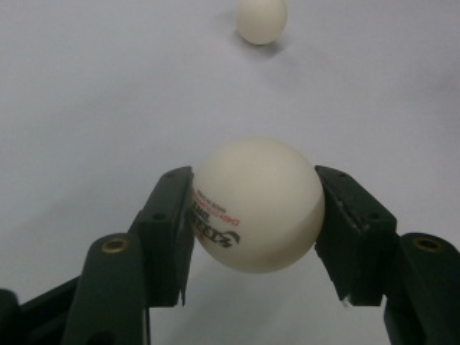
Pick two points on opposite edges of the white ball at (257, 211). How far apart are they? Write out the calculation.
Actual span ~ 3.2 cm
Edges: (257, 138), (257, 272)
Span in the image = 272 - 138 = 134 px
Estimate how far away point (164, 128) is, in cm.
19.6
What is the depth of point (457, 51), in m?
0.314
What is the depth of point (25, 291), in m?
0.138
